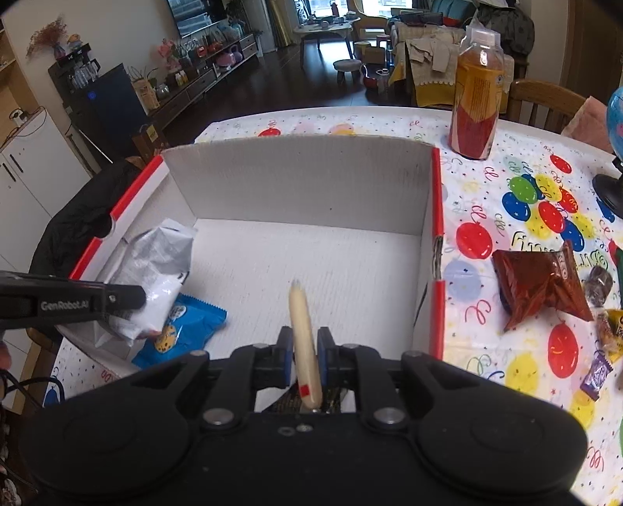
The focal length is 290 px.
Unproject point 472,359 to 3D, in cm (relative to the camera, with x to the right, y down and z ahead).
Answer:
(13.7, 7.8, 20.2)

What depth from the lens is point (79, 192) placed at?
18.07 inches

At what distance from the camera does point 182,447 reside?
1.71 inches

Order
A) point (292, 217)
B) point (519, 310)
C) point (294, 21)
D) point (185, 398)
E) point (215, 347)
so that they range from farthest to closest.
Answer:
point (294, 21) > point (292, 217) > point (215, 347) > point (519, 310) > point (185, 398)

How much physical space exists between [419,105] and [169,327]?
77.28 inches

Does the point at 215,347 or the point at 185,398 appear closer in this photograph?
the point at 185,398

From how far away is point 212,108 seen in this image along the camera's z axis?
8.199ft

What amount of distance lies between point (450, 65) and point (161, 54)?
8.866 ft

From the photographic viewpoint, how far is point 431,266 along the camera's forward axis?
0.158 m

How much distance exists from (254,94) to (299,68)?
786mm

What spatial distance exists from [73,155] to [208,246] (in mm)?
1850

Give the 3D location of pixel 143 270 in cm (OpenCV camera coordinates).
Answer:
(-13.2, 0.4, 20.9)

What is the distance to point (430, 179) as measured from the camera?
0.204m

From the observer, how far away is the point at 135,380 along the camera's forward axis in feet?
0.217

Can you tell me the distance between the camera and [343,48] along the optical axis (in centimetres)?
291.4

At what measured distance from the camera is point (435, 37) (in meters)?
1.393

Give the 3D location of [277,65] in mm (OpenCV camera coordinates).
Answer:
(-365, -2521, 3043)

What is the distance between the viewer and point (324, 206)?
0.937 ft

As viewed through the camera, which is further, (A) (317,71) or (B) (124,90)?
(A) (317,71)

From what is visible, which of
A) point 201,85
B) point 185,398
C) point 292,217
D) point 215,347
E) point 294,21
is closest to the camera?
point 185,398

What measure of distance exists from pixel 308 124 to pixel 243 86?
293.7 centimetres

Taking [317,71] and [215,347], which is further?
[317,71]

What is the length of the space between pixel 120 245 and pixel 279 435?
0.264m
